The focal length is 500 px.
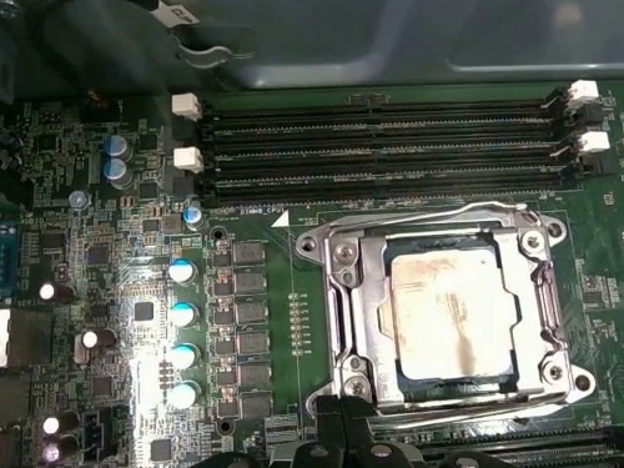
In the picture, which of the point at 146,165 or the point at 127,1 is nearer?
the point at 127,1

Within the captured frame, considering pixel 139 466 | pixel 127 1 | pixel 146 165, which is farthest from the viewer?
pixel 146 165

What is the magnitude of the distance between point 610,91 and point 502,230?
83mm

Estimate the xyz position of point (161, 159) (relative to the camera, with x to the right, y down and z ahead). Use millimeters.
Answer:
(-56, -28, 185)

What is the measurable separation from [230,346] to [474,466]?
0.297ft

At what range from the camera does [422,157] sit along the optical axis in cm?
18.9

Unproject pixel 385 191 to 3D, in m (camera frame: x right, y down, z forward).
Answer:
(0.027, -0.016, 0.186)

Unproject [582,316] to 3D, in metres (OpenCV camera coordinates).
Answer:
(0.100, 0.031, 0.183)

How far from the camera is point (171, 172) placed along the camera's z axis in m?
0.183

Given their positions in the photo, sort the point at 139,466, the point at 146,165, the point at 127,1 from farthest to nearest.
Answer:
the point at 146,165 > the point at 139,466 > the point at 127,1

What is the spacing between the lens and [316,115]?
0.190 meters

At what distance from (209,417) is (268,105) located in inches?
4.55

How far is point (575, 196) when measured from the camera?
0.193 metres

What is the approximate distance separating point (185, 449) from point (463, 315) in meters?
0.105

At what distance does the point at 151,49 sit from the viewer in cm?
16.5

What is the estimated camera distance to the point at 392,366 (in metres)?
0.168

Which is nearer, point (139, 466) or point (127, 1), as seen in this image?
point (127, 1)

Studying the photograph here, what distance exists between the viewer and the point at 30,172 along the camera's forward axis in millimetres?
180

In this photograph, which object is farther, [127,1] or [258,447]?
[258,447]

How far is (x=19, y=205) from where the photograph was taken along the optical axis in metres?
0.172

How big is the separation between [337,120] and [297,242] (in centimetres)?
5.0

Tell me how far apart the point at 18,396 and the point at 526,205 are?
7.36 inches

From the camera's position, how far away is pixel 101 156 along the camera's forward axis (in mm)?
184
